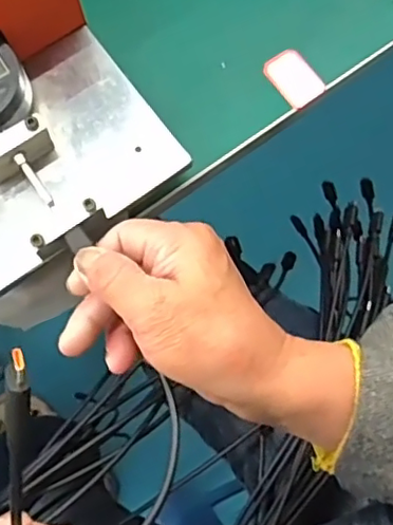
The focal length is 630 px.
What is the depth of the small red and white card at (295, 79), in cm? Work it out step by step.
Opposite edges: (275, 55), (313, 101)
True size ≈ 3.5 cm
Size in the image = √((313 - 275)² + (101 - 55)²) = 60 px
Distance = focal length × true size / size in the image = 630 × 3.5 / 60 = 36.8 cm
